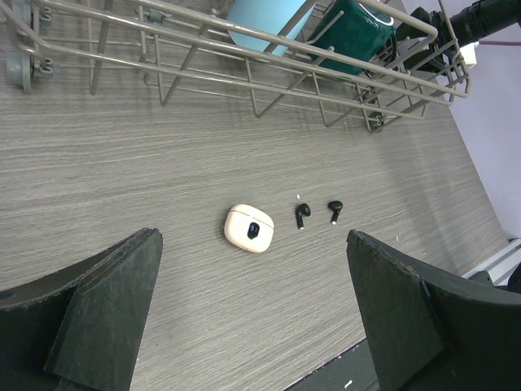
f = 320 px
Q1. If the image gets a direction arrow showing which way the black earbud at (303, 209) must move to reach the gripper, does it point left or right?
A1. left

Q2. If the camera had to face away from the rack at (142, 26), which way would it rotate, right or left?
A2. right

